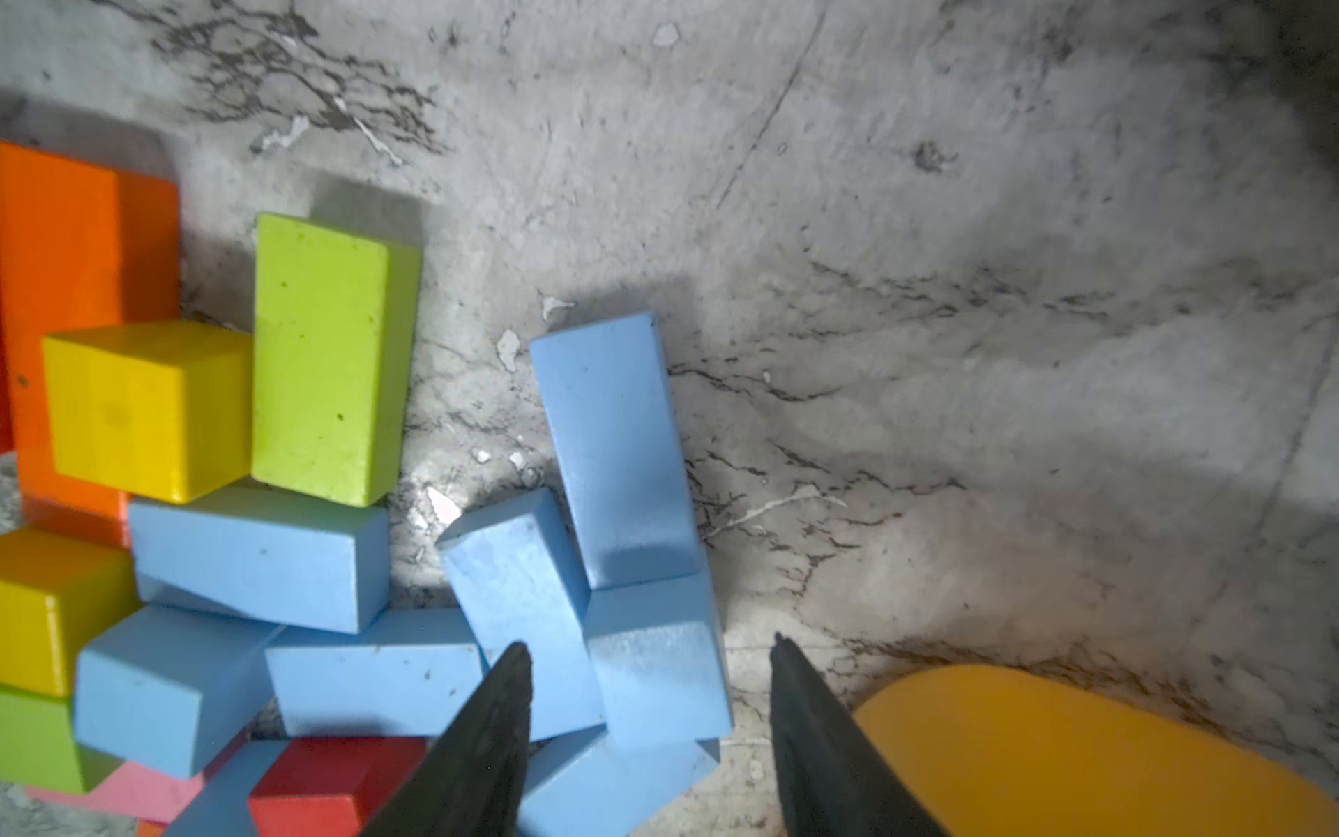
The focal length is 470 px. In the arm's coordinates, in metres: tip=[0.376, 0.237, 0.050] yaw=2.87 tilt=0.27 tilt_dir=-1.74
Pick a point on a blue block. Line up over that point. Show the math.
Blue block: at (169, 675)
Spot straight below the gripper: (657, 630)
Offset right in the picture ≈ -0.119 m
Offset up in the picture ≈ -0.016 m
Picture right, in the arm's axes = (cos(yaw), sin(yaw)) = (cos(2.87), sin(2.87)) = (-0.963, 0.268)
Picture up, in the arm's axes = (-sin(yaw), cos(yaw)) = (-0.268, -0.963)
Move = offset right × picture right + offset up × picture up = -0.119 × (-0.963, 0.268) + (-0.016) × (-0.268, -0.963) = (0.119, -0.016) m
New position = tip + move = (0.376, 0.237) + (0.119, -0.016) = (0.495, 0.221) m
Distance to move = √(0.119² + (-0.016)²) = 0.120 m
Lined up already (within 0.02 m)? 0.120 ≥ 0.02, so no
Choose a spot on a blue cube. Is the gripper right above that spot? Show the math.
Blue cube: at (388, 681)
Spot straight below the gripper: (657, 630)
Offset right in the picture ≈ -0.074 m
Offset up in the picture ≈ -0.027 m
Picture right, in the arm's axes = (cos(yaw), sin(yaw)) = (cos(2.87), sin(2.87)) = (-0.963, 0.268)
Picture up, in the arm's axes = (-sin(yaw), cos(yaw)) = (-0.268, -0.963)
Move = offset right × picture right + offset up × picture up = -0.074 × (-0.963, 0.268) + (-0.027) × (-0.268, -0.963) = (0.078, 0.006) m
New position = tip + move = (0.376, 0.237) + (0.078, 0.006) = (0.454, 0.243) m
Distance to move = √(0.078² + 0.006²) = 0.078 m
Lined up (within 0.02 m)? 0.078 ≥ 0.02, so no
